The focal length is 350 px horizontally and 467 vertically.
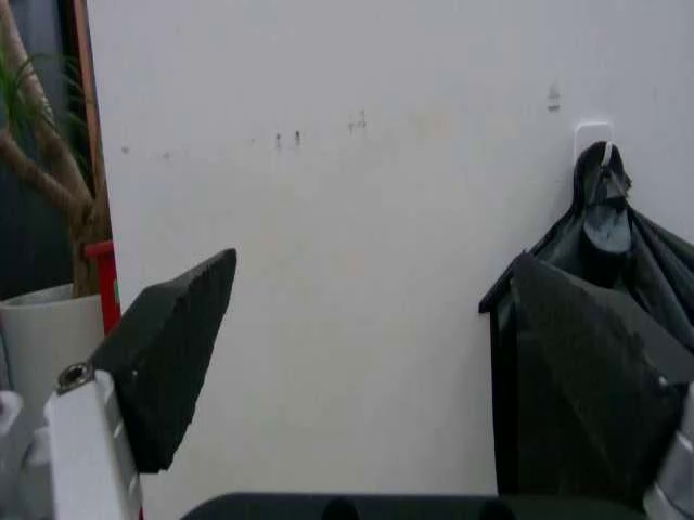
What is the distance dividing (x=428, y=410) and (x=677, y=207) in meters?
0.415

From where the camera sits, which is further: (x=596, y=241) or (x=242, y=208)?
(x=242, y=208)

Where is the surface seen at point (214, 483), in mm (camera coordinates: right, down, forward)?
(-225, 288, 605)

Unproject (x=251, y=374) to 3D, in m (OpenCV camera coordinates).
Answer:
(-0.155, 0.139, 0.583)

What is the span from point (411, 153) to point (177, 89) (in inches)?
15.06

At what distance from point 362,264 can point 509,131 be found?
26.1cm

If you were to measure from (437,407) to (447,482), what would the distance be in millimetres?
95

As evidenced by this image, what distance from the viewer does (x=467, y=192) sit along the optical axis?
1.720 ft

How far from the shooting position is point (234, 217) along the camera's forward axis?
0.567 meters

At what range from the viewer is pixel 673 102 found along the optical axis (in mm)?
483

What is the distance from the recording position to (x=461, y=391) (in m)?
0.547

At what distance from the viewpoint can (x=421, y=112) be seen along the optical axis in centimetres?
52.4

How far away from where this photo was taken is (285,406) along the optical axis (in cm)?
58.1

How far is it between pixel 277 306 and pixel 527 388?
374 mm

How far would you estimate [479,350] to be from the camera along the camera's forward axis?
1.766 ft

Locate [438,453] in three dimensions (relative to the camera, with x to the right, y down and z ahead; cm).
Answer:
(15.1, 22.9, 55.8)

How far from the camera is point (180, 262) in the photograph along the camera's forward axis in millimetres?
581

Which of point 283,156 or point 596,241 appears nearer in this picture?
point 596,241

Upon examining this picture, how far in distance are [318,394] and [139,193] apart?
0.390m

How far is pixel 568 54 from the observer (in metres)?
0.494
